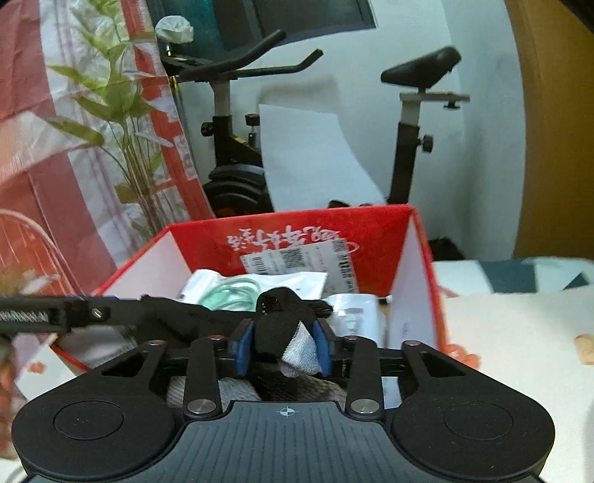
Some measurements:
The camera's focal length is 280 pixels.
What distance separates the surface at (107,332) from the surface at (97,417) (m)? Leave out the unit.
0.158
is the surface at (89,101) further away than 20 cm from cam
Yes.
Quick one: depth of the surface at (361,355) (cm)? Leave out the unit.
8.8
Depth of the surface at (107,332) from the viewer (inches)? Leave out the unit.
6.9
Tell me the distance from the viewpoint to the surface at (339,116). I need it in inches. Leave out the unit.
36.1
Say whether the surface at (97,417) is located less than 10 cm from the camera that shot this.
Yes.
